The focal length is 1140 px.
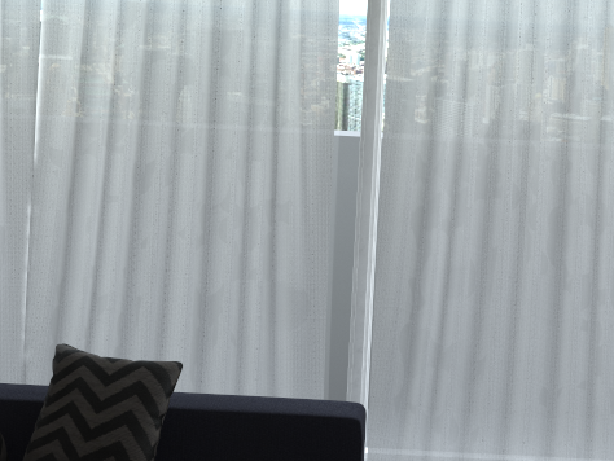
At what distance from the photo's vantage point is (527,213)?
417 cm

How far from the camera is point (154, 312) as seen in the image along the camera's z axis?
4.44 m

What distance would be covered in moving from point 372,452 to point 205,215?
1.06 meters

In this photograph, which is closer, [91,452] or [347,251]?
[91,452]

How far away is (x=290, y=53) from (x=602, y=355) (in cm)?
160

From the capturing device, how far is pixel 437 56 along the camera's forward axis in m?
4.06

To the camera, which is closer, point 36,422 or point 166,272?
point 36,422

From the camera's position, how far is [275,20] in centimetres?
419

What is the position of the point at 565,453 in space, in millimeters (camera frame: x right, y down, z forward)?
(956, 819, 4316)

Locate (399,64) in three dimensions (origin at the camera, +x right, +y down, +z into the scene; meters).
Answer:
(0.33, -0.60, 4.13)

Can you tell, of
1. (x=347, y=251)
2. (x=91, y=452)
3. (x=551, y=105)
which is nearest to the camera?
(x=91, y=452)

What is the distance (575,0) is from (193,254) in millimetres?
1703

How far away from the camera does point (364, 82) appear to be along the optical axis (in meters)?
4.30

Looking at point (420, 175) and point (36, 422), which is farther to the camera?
point (420, 175)

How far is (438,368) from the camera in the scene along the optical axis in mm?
4280

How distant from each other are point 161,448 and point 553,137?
170 cm

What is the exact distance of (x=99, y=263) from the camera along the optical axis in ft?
14.5

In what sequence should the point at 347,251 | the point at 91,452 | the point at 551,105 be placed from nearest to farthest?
1. the point at 91,452
2. the point at 551,105
3. the point at 347,251

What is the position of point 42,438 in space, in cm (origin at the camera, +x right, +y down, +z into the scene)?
(-78, 60, 367)

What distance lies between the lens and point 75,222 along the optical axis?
4.37m

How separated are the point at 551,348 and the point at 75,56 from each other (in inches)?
81.4

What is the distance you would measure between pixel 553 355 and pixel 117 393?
1.55 meters

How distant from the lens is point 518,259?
4.19 metres
